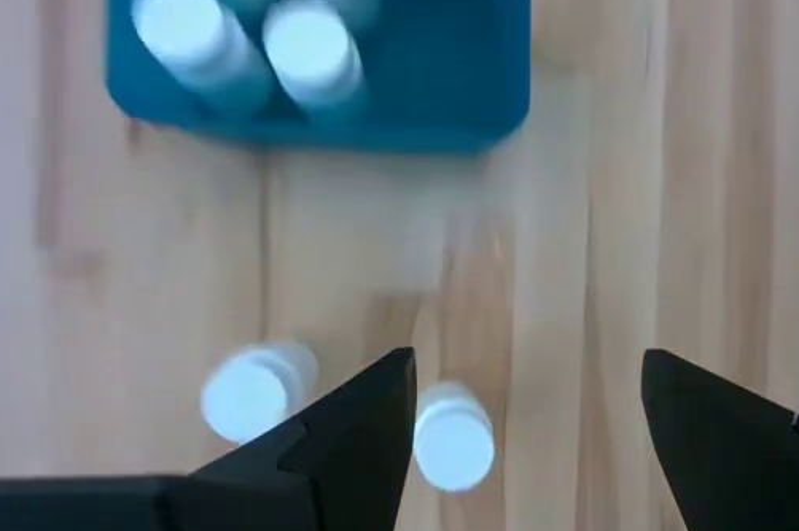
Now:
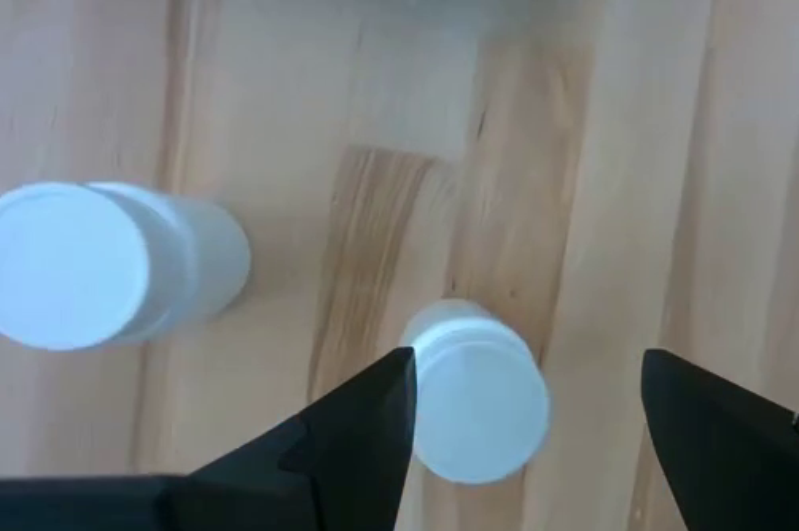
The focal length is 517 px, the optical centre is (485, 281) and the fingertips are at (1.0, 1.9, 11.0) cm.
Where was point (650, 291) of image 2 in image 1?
[571, 363]
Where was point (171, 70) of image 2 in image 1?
[263, 268]
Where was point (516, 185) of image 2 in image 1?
[476, 301]
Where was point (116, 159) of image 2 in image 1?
[237, 324]
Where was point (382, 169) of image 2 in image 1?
[392, 307]
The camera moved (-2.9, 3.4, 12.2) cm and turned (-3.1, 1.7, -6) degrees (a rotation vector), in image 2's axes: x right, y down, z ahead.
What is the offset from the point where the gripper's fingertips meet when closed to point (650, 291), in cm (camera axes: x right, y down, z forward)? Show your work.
Same point in image 1: (571, 363)
Lens distortion: small
Without the rotation = (571, 363) rotated by (3.1, -1.7, 6) degrees = (547, 342)
Disparity in x = 547 - 650 = -103 px
Pixels from centre = 547 - 485 = 62 px
Depth = (focal length × move right - pixels from centre × move ahead) / disparity = (517 × (-2.9) - 62 × 12.2) / (-103) = (-1499.3 - 756.4) / (-103) = -2255.7 / (-103) = 21.9 cm
Right of the camera = (x - centre x) × depth / focal length = (650 - 485) × 21.9 / 517 = 7.0 cm
Down from the camera = (y - centre y) × depth / focal length = (291 - 281) × 21.9 / 517 = 0.4 cm
Offset = (right, down, depth) - fingertips = (7.0, 0.4, 21.9) - (1.0, 1.9, 11.0) = (6.0, -1.5, 10.9) cm
If I closed now, would that point be between the fingertips? no
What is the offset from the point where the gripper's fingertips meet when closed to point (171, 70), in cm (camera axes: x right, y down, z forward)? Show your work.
Same point in image 1: (263, 268)
Lens distortion: small
Without the rotation = (263, 268) rotated by (3.1, -1.7, 6) degrees = (248, 215)
Disparity in y = 215 - 70 = 145 px
Pixels from centre = 215 - 281 = -66 px
Depth = (focal length × move down - pixels from centre × move ahead) / disparity = (517 × 3.4 - (-66) × 12.2) / 145 = (1757.8 - (-805.2)) / 145 = 2563 / 145 = 17.7 cm
Right of the camera ≈ -10.9 cm
Down from the camera ≈ -7.3 cm
Offset = (right, down, depth) - fingertips = (-10.9, -7.3, 17.7) - (1.0, 1.9, 11.0) = (-11.9, -9.2, 6.7) cm
If I closed now, would that point be between the fingertips? no
